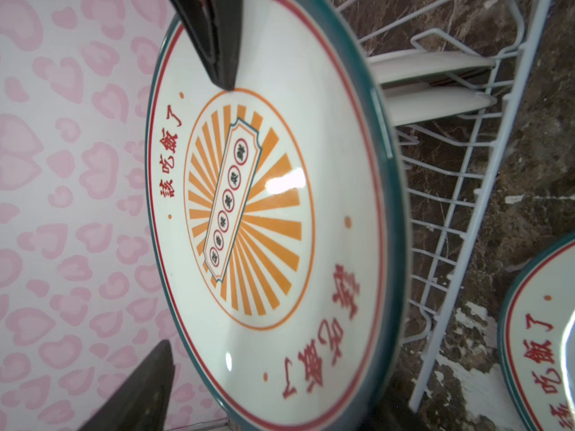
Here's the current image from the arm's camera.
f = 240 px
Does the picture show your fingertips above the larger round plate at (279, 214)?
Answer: no
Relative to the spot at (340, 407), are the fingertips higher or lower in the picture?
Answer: higher
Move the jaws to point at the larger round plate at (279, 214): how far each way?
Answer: 1.3 cm to the right / 4.1 cm up
